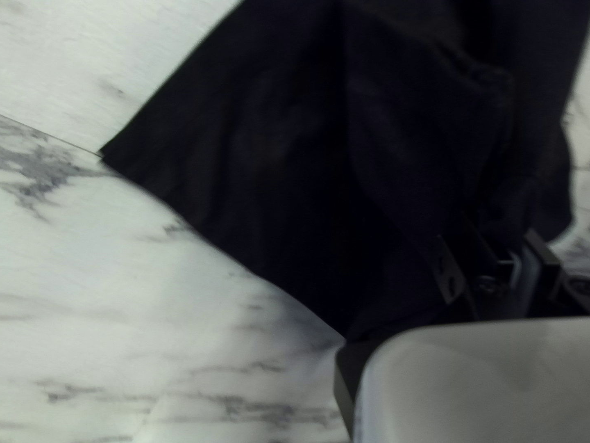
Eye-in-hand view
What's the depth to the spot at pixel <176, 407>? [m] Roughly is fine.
Approximately 0.39 m.
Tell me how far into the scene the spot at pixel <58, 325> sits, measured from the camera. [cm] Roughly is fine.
31 cm, roughly.
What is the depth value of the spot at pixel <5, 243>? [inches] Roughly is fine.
Maybe 11 in.
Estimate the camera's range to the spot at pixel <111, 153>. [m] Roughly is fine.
The depth is 0.26 m.
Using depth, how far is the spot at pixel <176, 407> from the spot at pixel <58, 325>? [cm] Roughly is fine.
14 cm or so.
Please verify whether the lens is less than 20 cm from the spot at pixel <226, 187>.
No.
